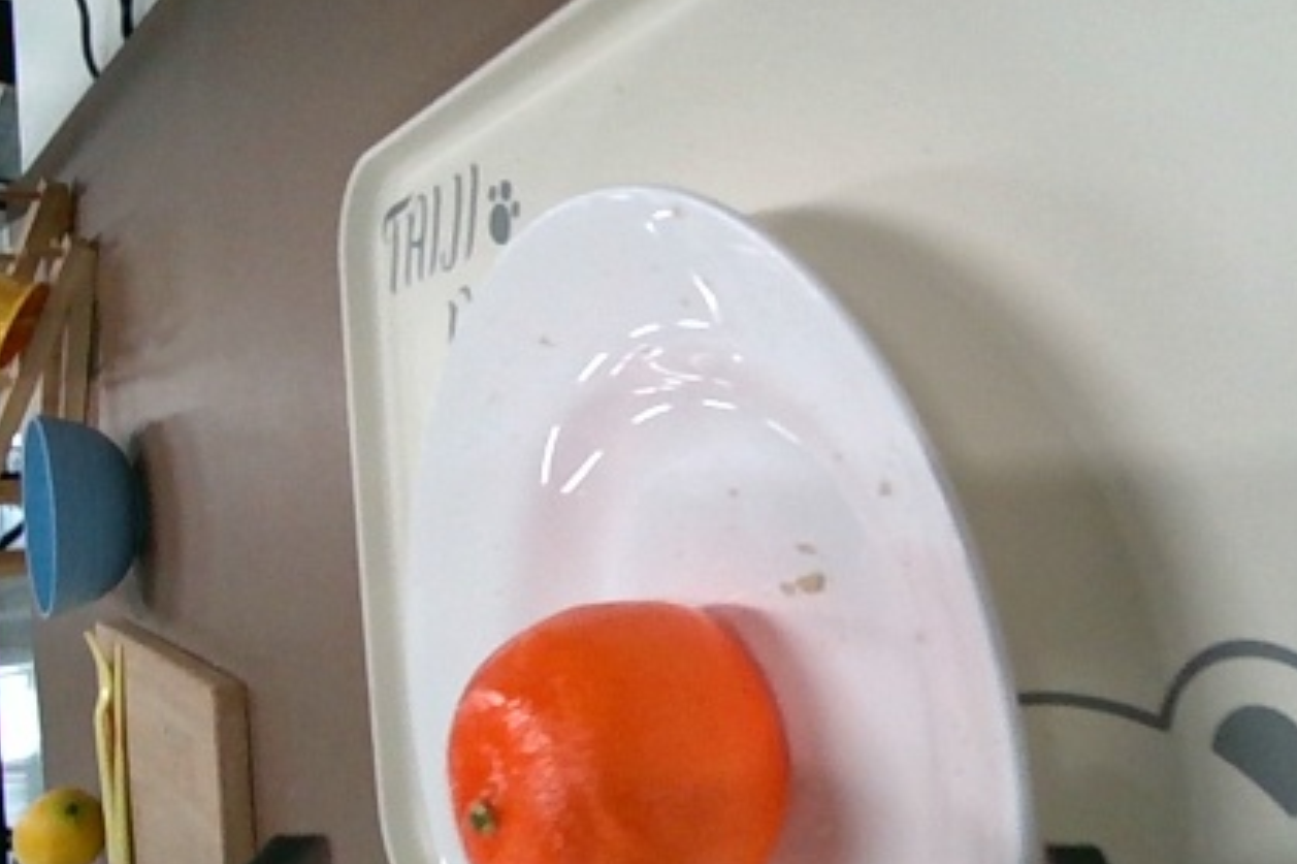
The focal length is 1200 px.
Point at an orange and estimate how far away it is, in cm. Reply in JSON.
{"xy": [620, 754], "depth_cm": 21.5}
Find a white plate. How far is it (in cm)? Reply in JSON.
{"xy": [660, 422], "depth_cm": 26.1}
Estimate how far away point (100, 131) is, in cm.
81.5
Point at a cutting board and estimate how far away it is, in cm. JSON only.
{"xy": [187, 707], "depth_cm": 63.6}
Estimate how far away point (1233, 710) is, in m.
0.175
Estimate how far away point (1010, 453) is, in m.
0.207
